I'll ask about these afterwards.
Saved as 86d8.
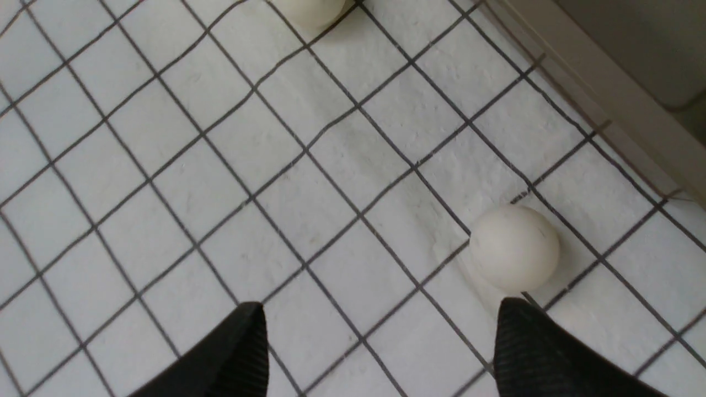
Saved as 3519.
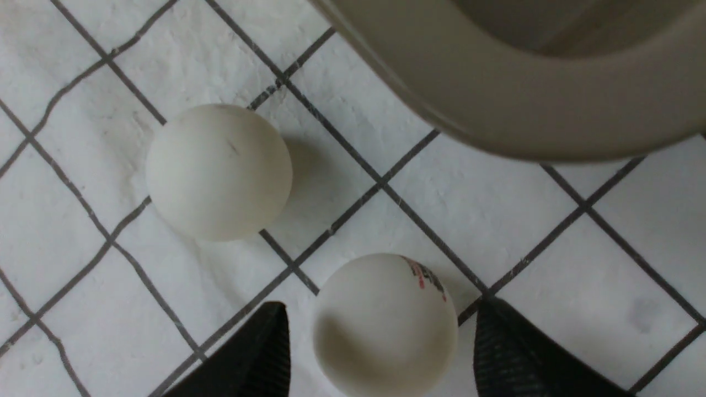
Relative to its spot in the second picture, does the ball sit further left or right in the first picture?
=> right
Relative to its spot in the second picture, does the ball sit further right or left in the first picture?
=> right
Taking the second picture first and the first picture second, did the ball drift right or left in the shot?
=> right
